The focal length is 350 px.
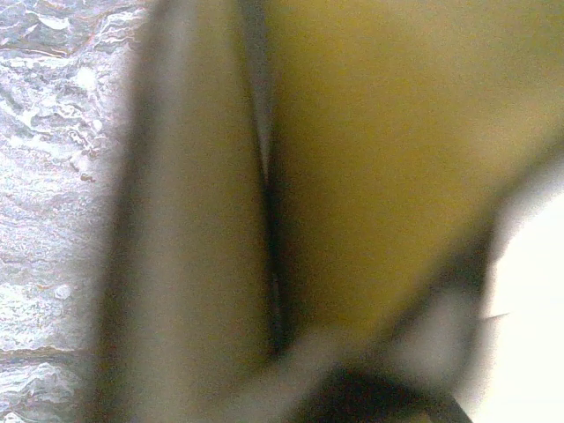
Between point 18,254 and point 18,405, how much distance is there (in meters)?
0.096

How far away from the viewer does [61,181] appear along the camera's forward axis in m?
0.255

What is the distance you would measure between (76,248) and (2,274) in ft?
0.168

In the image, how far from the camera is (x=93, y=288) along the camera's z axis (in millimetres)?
232

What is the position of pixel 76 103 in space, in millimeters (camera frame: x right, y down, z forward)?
(-169, -87, 275)

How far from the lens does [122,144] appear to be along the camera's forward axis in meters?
0.263

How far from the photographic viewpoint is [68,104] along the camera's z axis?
275mm

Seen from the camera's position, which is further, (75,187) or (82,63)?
(82,63)

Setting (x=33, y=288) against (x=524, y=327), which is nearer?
(x=524, y=327)

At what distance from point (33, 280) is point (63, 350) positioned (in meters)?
0.053

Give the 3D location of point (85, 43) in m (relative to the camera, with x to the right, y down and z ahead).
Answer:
(-0.172, -0.144, 0.293)

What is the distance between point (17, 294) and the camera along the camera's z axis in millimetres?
230

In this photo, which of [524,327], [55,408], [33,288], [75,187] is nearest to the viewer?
[524,327]

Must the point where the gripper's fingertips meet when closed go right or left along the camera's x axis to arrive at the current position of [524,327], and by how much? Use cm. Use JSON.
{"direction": "right", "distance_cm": 10.9}

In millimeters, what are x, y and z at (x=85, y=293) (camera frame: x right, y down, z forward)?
(-135, 55, 231)

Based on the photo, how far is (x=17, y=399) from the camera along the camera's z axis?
211mm

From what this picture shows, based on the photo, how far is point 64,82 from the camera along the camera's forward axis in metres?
0.281

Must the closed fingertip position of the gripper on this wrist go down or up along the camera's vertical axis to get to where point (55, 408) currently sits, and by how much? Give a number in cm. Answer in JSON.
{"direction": "down", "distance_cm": 8.5}

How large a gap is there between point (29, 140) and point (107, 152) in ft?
0.210

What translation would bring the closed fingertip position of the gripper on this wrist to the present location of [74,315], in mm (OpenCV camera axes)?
(-141, 34, 133)

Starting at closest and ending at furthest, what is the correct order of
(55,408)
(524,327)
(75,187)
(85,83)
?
(524,327) → (55,408) → (75,187) → (85,83)

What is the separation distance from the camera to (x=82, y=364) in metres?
0.217

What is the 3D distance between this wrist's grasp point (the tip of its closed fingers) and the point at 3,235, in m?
0.251

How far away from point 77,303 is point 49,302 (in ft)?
0.061

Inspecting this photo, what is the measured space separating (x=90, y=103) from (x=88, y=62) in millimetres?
42

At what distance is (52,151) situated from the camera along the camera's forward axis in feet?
0.861

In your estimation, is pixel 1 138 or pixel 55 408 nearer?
pixel 55 408
